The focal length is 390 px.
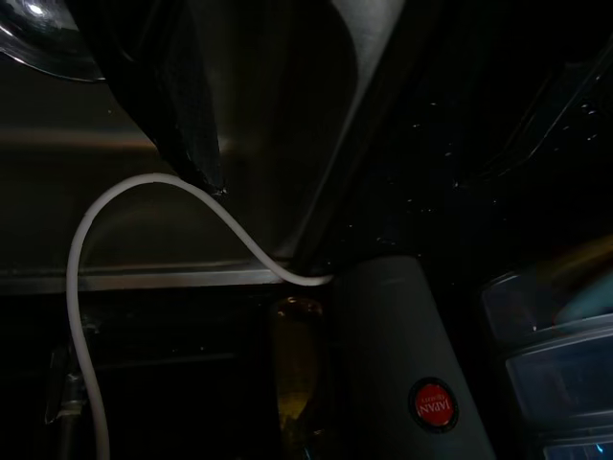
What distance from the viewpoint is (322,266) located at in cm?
37.3

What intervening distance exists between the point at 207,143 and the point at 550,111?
0.237 ft

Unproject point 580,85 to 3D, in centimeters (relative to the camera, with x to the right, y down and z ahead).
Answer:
(4.9, -2.5, 7.0)

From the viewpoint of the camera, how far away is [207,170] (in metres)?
0.10

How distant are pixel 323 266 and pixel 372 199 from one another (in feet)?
0.32

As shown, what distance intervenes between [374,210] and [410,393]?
0.14m

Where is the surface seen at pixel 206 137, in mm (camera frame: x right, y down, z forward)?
(-23, -20, 90)

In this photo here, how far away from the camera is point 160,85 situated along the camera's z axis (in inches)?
2.68

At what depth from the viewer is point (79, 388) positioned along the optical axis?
0.961 ft

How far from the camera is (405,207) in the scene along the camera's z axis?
31.0 cm

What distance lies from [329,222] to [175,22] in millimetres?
272

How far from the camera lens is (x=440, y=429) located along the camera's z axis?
28.3cm

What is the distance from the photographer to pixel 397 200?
0.998 ft

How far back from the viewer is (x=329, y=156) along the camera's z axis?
292 mm

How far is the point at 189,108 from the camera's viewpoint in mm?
79

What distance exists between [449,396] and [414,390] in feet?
0.09

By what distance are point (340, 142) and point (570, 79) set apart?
0.696 ft

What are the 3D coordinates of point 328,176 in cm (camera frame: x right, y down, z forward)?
(1.7, -3.8, 30.5)
